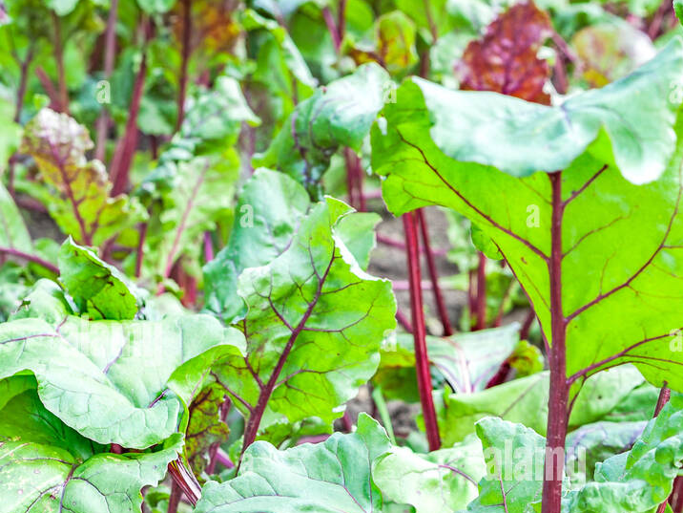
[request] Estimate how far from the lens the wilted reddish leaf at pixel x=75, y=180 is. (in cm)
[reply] around 139.3 centimeters
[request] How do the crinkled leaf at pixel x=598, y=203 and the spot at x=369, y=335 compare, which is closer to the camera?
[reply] the crinkled leaf at pixel x=598, y=203
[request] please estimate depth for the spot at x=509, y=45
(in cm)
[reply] around 137.6 centimeters
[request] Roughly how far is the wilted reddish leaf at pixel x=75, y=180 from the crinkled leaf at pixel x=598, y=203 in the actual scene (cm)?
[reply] around 69.0 centimeters
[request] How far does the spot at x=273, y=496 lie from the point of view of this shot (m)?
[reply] around 0.890 meters
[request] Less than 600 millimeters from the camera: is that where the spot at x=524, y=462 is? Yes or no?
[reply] no
